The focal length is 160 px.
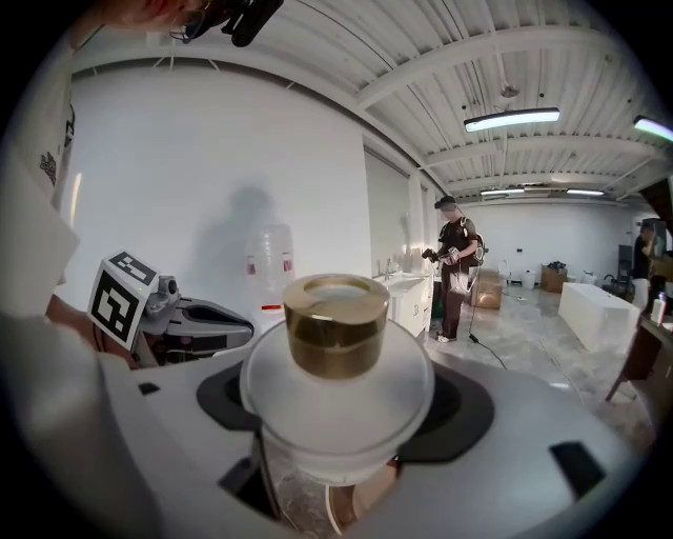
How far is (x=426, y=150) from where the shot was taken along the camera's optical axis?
2364 mm

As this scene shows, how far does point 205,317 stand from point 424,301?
2045mm

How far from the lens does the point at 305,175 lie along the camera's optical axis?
1201 mm

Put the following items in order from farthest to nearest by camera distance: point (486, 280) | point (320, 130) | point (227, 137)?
point (486, 280), point (320, 130), point (227, 137)

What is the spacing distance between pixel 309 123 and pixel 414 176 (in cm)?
252.9

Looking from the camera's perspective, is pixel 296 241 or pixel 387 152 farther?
pixel 387 152

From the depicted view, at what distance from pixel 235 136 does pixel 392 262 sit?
245.5 centimetres

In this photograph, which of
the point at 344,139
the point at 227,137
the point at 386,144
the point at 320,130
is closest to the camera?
the point at 227,137

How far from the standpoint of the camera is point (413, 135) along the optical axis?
6.521 ft

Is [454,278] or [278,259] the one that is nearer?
[278,259]

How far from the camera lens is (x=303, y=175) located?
118.7 centimetres

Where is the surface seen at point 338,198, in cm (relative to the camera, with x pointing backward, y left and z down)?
(-144.2, 0.8, -67.7)

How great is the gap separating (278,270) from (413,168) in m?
3.274

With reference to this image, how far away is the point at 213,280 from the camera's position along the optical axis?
2.733 feet

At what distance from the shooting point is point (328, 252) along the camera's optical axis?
1403 millimetres

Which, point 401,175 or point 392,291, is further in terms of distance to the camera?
point 401,175

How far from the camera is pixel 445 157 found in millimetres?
2304

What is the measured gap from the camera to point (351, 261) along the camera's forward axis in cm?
160.7

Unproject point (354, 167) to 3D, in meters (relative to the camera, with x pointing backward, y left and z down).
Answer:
(-1.579, -0.176, -1.120)

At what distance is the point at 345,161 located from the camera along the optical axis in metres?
1.480

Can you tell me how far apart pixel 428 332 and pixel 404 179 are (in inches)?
110.43

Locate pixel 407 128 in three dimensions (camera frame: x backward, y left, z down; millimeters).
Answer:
(-1852, -1050, -2151)

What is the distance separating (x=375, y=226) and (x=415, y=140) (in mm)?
1799
